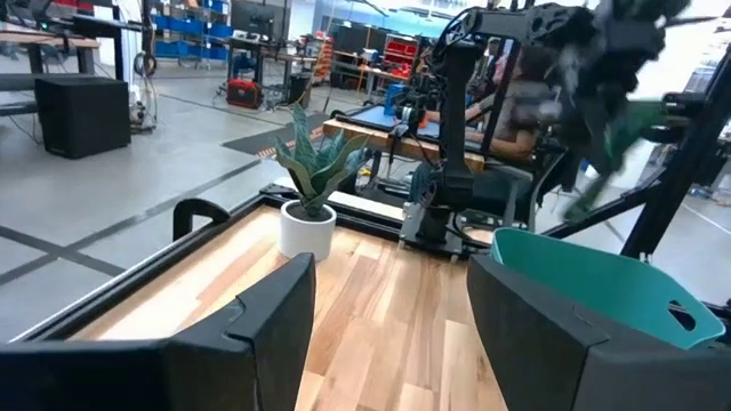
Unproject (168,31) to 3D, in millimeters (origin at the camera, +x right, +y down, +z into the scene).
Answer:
(-2907, -2585, 5336)

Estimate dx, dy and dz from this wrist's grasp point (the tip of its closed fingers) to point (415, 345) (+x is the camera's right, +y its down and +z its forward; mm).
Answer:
(54, 165, 387)

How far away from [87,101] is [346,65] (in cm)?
326.2

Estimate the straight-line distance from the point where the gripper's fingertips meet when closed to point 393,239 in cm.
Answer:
65.7

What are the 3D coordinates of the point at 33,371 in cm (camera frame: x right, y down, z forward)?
(-3.2, 1.6, 3.5)

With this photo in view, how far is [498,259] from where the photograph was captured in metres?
0.51

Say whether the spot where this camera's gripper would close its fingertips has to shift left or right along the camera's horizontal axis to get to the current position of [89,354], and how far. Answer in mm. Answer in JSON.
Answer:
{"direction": "left", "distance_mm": 37}

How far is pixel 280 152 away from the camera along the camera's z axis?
0.56m

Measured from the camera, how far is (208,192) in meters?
2.74

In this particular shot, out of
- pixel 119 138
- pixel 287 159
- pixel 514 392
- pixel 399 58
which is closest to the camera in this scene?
pixel 514 392

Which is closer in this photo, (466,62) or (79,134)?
(466,62)

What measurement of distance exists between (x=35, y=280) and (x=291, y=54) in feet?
14.68

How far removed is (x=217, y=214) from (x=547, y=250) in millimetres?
575

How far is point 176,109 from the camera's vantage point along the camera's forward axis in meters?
4.73

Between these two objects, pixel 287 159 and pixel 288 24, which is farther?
pixel 288 24

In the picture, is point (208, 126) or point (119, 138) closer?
point (119, 138)

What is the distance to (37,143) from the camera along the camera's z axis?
2956 millimetres

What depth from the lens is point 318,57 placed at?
5.21 metres

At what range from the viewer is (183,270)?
1.803 feet

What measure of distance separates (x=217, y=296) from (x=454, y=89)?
51.9 cm

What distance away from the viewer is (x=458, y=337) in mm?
527

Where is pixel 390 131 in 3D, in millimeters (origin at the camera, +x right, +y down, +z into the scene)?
(110, -382, 1844)

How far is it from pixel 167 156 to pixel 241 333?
364.4cm

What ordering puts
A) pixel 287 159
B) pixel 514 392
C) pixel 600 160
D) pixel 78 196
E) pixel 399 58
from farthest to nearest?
1. pixel 399 58
2. pixel 78 196
3. pixel 287 159
4. pixel 600 160
5. pixel 514 392

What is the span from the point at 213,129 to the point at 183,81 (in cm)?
229.0

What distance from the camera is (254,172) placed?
3.24 m

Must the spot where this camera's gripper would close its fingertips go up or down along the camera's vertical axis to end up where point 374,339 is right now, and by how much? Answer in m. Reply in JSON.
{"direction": "down", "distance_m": 0.156}
